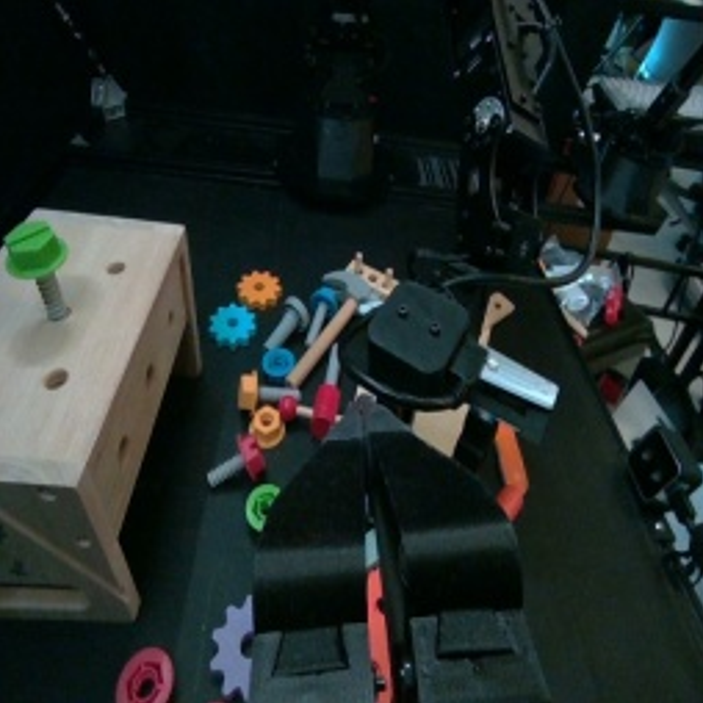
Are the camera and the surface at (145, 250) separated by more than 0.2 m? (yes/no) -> yes
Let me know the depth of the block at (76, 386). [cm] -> 25.8 cm.
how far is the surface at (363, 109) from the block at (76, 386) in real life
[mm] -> Estimated: 551 mm.
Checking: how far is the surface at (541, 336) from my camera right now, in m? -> Roughly 0.547 m from the viewpoint.
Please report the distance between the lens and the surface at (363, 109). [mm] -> Around 680 mm.
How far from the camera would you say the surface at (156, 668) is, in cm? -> Looks like 28.5 cm.
